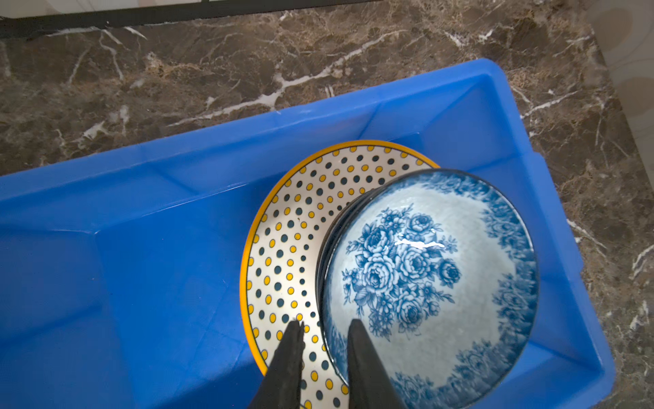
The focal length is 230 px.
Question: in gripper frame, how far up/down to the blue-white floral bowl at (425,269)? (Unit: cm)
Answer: down: 2 centimetres

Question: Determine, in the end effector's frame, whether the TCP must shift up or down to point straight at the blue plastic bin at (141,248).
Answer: down

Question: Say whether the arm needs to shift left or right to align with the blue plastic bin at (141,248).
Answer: left

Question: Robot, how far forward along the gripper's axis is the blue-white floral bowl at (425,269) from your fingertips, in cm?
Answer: approx. 6 centimetres

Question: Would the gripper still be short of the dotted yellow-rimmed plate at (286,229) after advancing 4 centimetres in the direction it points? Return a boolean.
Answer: true

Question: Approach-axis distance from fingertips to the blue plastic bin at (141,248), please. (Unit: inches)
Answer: approx. 4 inches

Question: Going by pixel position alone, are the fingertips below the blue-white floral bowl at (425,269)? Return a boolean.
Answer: true

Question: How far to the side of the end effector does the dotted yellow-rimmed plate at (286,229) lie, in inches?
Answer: left: 1 inch

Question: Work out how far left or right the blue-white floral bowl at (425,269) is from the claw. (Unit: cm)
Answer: right: 7 centimetres

